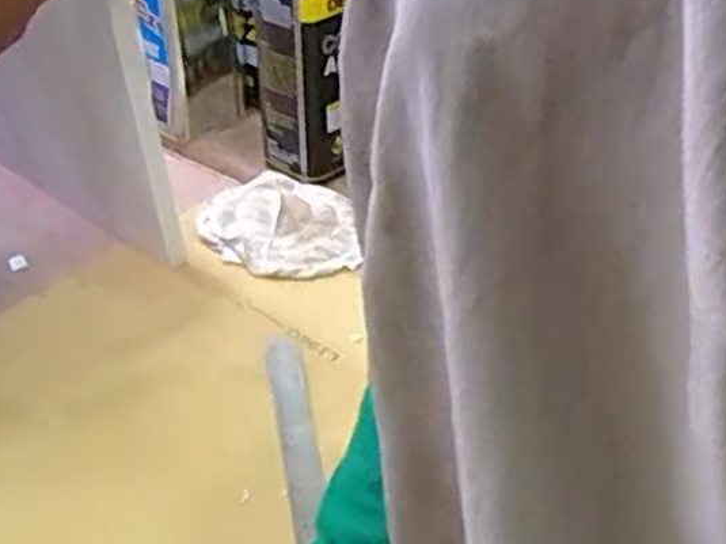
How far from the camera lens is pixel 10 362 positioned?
77.8 centimetres

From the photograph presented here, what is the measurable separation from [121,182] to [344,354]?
0.301m

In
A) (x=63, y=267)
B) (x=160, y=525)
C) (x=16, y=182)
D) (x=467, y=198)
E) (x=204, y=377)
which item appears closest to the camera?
(x=467, y=198)

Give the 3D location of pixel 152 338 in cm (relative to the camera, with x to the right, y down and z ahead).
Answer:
(-18.2, 5.7, 79.9)

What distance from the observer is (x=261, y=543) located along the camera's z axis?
0.637m

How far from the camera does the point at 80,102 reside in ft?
2.611

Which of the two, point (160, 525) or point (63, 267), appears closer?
point (160, 525)

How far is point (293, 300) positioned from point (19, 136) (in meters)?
0.272

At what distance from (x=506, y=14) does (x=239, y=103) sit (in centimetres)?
97.4

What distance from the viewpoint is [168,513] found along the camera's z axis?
2.160ft

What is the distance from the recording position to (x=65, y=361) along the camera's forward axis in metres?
0.780

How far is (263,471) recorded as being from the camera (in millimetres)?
675

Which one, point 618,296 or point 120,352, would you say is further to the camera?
point 120,352

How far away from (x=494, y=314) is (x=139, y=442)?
563mm

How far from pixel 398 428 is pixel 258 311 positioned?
1.828 feet

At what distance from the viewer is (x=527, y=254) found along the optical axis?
0.187 m

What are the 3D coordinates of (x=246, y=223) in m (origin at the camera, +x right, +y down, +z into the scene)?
(-0.115, -0.048, 0.916)

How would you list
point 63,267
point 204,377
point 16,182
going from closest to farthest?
point 204,377 < point 63,267 < point 16,182

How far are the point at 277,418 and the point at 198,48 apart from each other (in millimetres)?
533

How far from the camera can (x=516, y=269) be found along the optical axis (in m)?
0.189

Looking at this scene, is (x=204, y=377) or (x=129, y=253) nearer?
(x=204, y=377)

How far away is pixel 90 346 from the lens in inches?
31.17

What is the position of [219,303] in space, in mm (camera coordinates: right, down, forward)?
(-128, 28, 827)
